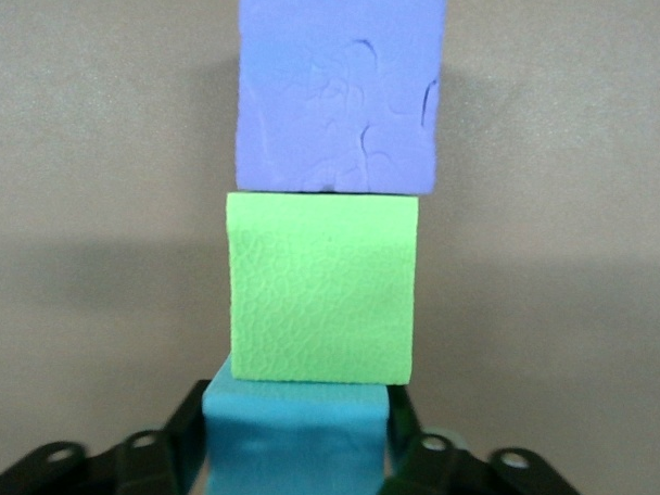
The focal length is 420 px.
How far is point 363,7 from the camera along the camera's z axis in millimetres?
112

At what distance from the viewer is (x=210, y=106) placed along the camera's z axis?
0.580 ft

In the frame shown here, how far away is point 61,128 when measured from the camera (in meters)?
0.179

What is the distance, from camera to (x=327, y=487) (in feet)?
0.431

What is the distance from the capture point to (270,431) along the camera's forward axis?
12.8 centimetres

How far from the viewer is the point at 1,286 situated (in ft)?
0.624

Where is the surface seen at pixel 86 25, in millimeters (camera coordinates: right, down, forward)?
(-101, -92, 173)

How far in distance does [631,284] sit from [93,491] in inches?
8.38

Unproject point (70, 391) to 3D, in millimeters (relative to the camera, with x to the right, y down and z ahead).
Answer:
(-124, 69, 197)

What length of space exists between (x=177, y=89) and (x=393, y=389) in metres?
0.147

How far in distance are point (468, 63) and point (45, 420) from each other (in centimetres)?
25.3

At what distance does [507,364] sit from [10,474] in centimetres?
18.2

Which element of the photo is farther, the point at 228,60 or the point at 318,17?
the point at 228,60

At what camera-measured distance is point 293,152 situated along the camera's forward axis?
119 mm

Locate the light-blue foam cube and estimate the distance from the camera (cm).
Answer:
(296, 456), 12.9 cm

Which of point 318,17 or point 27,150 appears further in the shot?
point 27,150

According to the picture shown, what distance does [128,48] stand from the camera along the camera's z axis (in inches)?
6.85

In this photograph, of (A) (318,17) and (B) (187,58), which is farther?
(B) (187,58)
